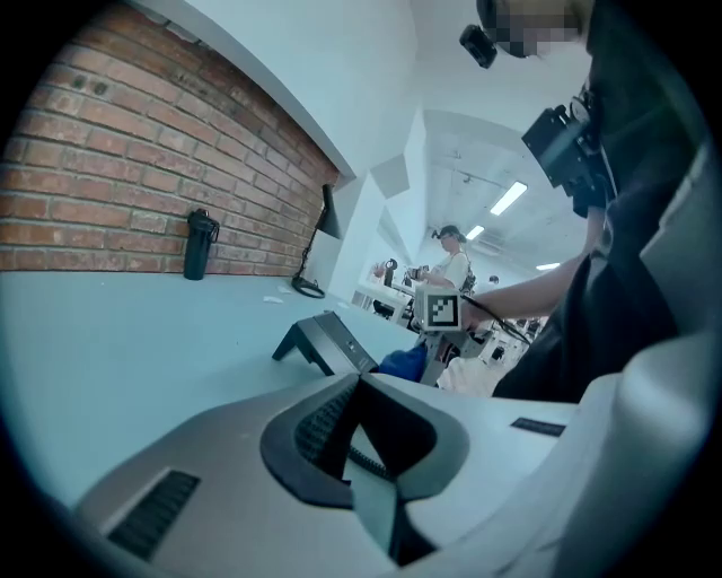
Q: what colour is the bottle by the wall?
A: Dark, close to black
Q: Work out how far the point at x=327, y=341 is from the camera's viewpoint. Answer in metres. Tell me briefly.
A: The point at x=327, y=341 sits about 0.273 m away.
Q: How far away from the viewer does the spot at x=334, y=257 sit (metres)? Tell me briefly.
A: The camera is 0.956 m from the spot at x=334, y=257.
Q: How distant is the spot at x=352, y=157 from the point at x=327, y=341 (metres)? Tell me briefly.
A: About 0.910 m, straight-line.
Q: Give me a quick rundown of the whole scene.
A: A fisheye view over a gripper looks across a pale tabletop with a bottle and a black angled object on it, next to a brick wall. Someone in dark clothes with gear strapped on stands close by on the right, reaching toward a device with a square black-and-white marker. Behind them is a bright white room with another person in a cap and strip lights on the ceiling.
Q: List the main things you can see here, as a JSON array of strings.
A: ["gripper jaws", "table", "bottle", "brick wall", "black angled object on the table", "blue item", "square black-and-white marker", "person in dark clothes", "person in a cap in the background", "ceiling lights"]
